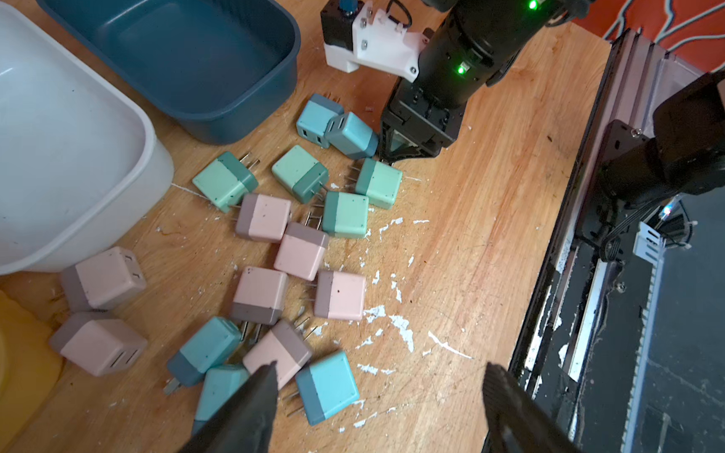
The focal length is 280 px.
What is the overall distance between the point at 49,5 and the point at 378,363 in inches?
17.86

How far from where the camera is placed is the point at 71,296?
0.248 meters

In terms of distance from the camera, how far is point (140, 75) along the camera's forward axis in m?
0.333

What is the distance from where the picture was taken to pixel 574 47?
1.414 feet

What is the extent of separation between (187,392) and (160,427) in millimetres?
28

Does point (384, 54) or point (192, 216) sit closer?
point (384, 54)

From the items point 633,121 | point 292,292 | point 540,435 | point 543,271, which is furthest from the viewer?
point 633,121

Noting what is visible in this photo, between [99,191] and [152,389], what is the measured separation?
0.188 meters

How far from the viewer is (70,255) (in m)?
0.245

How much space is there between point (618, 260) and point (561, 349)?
0.436 ft

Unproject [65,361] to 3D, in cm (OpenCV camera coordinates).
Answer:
(-25.1, 10.6, 25.7)

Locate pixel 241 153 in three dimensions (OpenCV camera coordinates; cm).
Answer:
(-13.5, -7.8, 32.5)

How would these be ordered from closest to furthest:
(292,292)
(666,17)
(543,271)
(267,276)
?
(267,276) < (292,292) < (543,271) < (666,17)

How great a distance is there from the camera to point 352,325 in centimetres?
28.6

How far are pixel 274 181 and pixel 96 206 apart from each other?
145mm

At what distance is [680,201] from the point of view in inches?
14.46

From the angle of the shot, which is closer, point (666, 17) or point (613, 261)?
point (613, 261)

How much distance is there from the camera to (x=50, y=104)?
316mm

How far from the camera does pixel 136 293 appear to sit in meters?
0.276

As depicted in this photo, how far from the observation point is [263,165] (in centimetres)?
32.3

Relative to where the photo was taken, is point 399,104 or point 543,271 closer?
point 399,104

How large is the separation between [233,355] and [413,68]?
29.4 centimetres

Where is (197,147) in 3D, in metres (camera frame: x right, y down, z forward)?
(-0.181, -0.083, 0.322)
